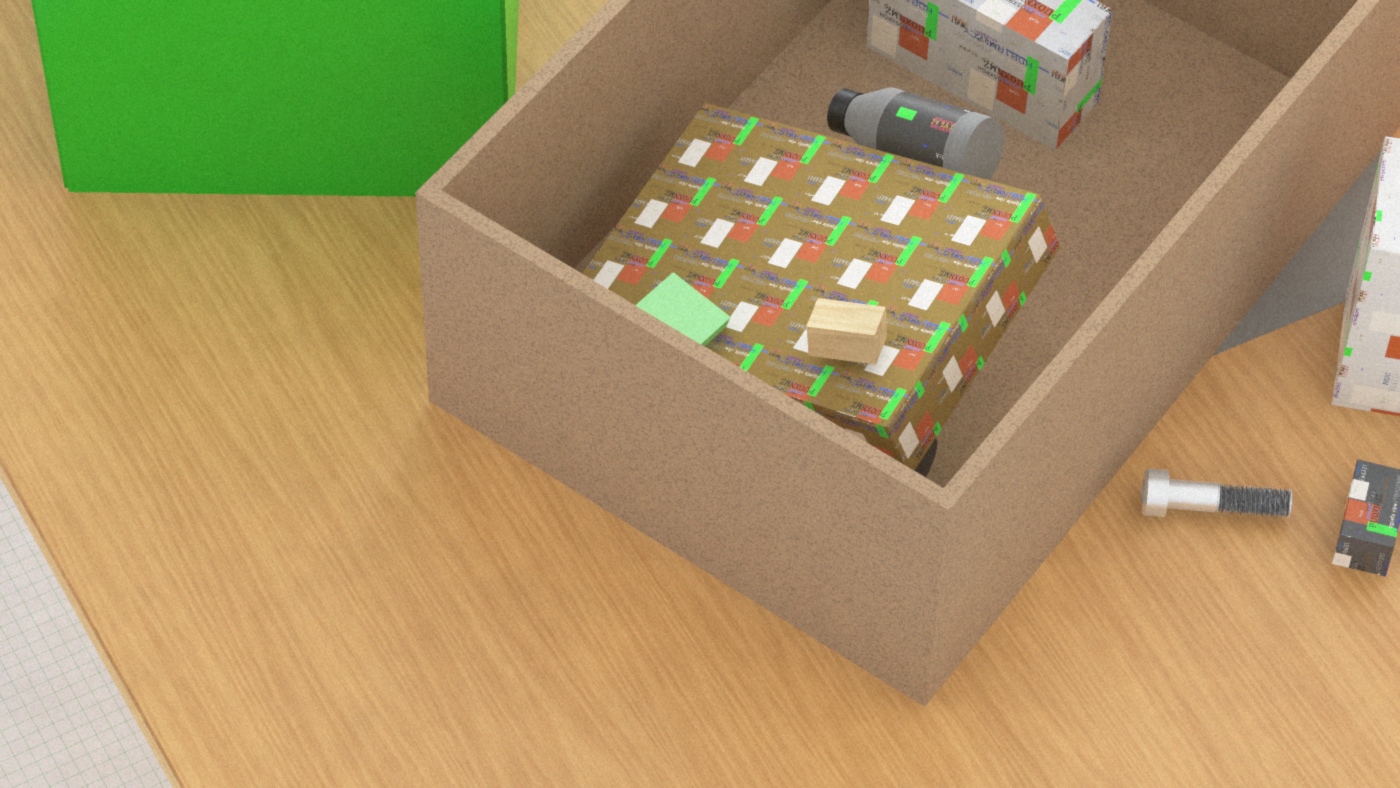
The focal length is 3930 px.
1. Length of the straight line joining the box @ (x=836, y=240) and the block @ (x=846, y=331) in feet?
about 0.4 ft
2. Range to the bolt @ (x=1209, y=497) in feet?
about 8.4 ft
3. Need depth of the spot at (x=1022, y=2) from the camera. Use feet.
about 8.9 ft
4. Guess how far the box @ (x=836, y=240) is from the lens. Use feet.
about 8.3 ft
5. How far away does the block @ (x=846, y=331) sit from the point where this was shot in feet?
about 8.0 ft
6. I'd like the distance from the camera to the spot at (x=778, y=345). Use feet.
about 8.2 ft
